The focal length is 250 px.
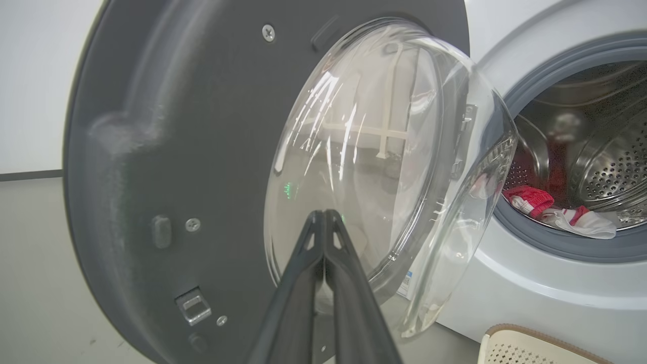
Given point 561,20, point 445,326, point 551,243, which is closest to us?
point 561,20

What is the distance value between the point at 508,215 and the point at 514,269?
0.387 feet

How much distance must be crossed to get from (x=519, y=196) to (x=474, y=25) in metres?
0.346

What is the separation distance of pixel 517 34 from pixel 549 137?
452mm

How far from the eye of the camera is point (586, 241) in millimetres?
418

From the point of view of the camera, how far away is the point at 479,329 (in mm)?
565

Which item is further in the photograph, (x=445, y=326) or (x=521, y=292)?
(x=445, y=326)

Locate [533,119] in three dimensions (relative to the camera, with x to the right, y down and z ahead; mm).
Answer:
(562, -207, 649)

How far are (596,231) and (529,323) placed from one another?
0.220 meters

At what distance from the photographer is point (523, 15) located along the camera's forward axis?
33.6 centimetres

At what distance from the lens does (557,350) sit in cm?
45.7

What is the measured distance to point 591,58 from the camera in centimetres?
32.5

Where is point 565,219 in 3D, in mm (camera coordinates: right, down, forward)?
(478, 46, 474)

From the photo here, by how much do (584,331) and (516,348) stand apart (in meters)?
0.124

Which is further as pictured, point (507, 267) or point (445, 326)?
point (445, 326)

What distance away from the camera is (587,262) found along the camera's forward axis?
0.411 m

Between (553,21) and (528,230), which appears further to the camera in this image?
(528,230)

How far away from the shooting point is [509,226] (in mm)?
464

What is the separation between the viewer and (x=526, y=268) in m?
0.472

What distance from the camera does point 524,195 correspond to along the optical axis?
50.0cm

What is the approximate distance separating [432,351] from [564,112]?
2.306 ft

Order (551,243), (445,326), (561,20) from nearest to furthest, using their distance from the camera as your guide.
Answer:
(561,20)
(551,243)
(445,326)

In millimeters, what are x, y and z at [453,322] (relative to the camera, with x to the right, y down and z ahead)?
(320, 317, 608)
